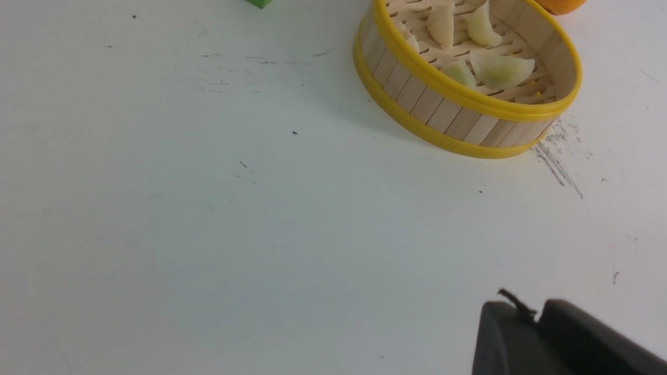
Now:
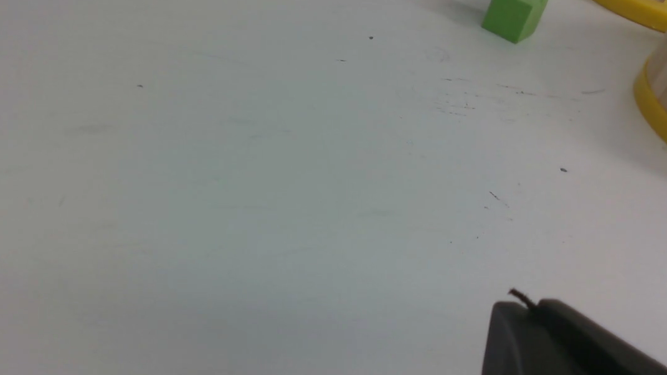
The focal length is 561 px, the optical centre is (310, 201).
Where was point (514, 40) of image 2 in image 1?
[260, 5]
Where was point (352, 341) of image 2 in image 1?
[141, 303]
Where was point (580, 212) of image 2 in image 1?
[304, 168]
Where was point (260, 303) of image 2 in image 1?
[69, 290]
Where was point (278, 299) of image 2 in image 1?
[83, 284]
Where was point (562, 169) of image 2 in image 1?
[293, 132]
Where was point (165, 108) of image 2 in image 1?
out of view
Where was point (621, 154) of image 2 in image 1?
[337, 111]
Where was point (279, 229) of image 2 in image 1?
[75, 226]
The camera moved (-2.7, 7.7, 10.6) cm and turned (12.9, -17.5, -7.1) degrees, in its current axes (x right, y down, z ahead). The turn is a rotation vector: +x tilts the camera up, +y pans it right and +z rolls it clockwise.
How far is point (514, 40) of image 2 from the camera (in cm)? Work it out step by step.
In image 1: (260, 5)
Lens distortion: small
With the camera's turn undone = (260, 5) rotated by (-12.9, 17.5, 7.1) degrees = (448, 142)
Shift in y = 142 − 40 = 102 px
Pixels from centre = 142 − 201 = -59 px
Depth = (focal length × move down − pixels from centre × move ahead) ÷ shift = (561 × 7.7 − (-59) × 10.6) ÷ 102 = (4319.7 − (-625.4)) ÷ 102 = 4945.1 ÷ 102 = 48.5 cm
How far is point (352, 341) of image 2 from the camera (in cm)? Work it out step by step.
In image 1: (141, 303)
Lens distortion: small
With the camera's turn undone = (141, 303) rotated by (-12.9, 17.5, 7.1) degrees = (293, 422)
Shift in y = 422 − 341 = 81 px
Pixels from centre = 422 − 201 = 221 px
Depth = (focal length × move down − pixels from centre × move ahead) ÷ shift = (561 × 7.7 − 221 × 10.6) ÷ 81 = (4319.7 − 2342.6) ÷ 81 = 1977.1 ÷ 81 = 24.4 cm
